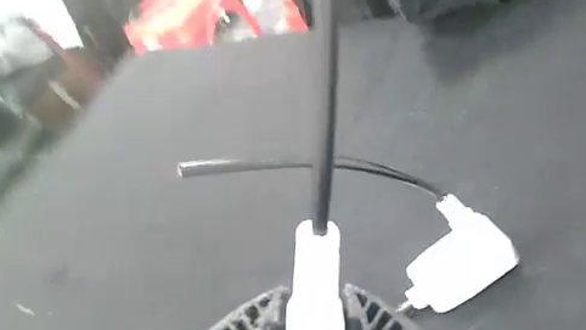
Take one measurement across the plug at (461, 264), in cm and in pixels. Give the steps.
Physical size: about 5.6 cm
Endpoints: (439, 311), (485, 216)
Apparent size = sqrt((485 - 439)^2 + (311 - 216)^2) = 106 px
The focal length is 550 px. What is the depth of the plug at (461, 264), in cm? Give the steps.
Depth = focal length * physical size / apparent size = 550 * 5.6 / 106 = 29.1 cm
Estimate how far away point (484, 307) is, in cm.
29.0
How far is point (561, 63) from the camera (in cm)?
35.8
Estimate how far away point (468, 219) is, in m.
0.292
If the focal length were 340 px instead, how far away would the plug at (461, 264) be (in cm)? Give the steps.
Depth = focal length * physical size / apparent size = 340 * 5.6 / 106 = 18.0 cm
